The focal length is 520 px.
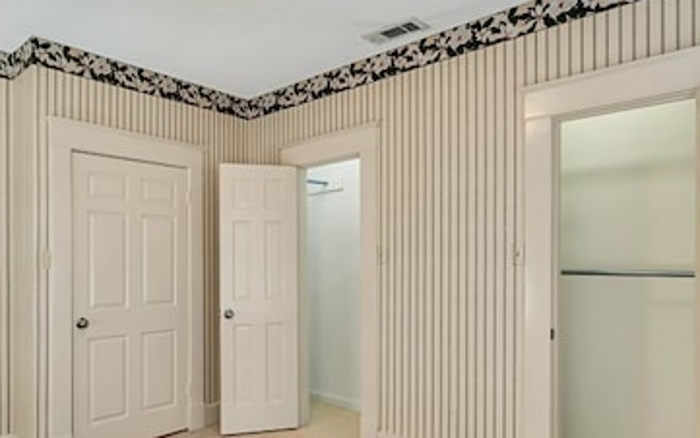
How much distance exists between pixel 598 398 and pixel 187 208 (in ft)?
9.91

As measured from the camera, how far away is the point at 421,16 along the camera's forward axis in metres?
3.12

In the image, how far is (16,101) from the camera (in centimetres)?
314

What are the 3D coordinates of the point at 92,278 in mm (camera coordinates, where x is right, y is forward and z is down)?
(-1731, 3176, 391)

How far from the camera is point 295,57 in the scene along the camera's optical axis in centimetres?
354

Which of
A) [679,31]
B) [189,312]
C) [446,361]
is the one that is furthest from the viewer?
[189,312]

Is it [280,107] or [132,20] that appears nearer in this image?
[132,20]

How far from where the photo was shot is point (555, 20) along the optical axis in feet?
9.88

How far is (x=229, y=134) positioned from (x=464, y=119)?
1929 millimetres

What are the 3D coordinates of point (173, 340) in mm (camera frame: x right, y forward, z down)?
(-1347, 3669, 920)

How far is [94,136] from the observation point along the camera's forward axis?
10.6 ft

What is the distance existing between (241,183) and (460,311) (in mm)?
1857

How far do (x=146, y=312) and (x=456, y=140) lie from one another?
93.1 inches

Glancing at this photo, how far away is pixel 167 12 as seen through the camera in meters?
2.81

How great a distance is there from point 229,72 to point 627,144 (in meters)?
2.56

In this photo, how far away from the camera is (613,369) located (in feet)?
11.0

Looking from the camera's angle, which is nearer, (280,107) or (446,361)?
(446,361)

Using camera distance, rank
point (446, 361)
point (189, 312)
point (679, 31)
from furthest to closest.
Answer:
1. point (189, 312)
2. point (446, 361)
3. point (679, 31)

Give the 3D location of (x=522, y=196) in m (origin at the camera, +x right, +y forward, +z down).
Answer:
(0.88, 3.00, -0.10)

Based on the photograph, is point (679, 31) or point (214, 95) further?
point (214, 95)

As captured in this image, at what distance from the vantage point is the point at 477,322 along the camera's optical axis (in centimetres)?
309

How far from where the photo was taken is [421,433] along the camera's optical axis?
3232 millimetres

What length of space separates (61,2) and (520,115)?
8.27 ft
